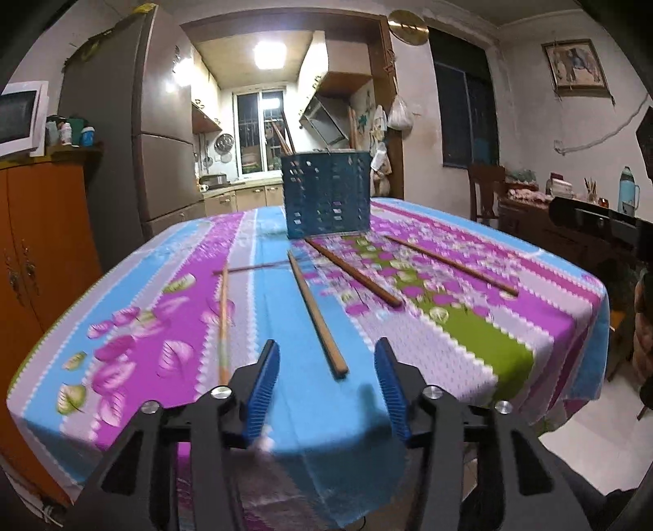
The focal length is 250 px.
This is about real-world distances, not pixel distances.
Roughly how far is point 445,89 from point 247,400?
2.255 meters

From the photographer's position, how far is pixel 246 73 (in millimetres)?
2310

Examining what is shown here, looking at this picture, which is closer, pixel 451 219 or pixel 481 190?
pixel 451 219

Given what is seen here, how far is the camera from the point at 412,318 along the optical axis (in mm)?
187

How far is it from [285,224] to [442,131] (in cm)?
172.0

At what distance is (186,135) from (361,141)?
1590 mm

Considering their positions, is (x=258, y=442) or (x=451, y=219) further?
(x=451, y=219)

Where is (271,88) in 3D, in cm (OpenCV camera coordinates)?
(-79.8, -278.2, 286.4)

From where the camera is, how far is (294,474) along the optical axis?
0.088 meters

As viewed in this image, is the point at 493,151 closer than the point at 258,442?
No

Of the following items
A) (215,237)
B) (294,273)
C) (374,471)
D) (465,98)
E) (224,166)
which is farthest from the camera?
(224,166)

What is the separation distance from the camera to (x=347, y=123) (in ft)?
7.004

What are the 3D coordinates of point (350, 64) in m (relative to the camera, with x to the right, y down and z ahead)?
(0.195, -1.640, 1.407)

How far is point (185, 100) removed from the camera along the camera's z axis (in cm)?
92.6

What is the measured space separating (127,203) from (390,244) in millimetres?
953

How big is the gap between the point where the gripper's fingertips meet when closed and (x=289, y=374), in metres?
0.034

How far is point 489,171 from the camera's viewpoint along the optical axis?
1611mm

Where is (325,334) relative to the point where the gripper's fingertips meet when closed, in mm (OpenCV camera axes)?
(0, 4, 38)

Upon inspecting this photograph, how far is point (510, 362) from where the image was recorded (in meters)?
0.126

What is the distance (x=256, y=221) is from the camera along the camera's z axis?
0.588 metres

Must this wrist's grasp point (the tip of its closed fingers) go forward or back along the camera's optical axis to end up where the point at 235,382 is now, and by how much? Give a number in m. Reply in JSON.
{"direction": "back", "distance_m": 0.047}

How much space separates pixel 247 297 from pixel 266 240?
7.84 inches

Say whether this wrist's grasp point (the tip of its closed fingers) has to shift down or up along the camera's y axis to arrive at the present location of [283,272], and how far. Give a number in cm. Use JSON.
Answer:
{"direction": "up", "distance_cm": 4.1}

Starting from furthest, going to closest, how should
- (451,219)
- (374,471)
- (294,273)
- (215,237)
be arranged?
(451,219), (215,237), (294,273), (374,471)

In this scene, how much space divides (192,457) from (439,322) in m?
0.183

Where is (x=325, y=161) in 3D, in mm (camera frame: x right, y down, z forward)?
(1, -177, 357)

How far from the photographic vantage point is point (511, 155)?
5.529 ft
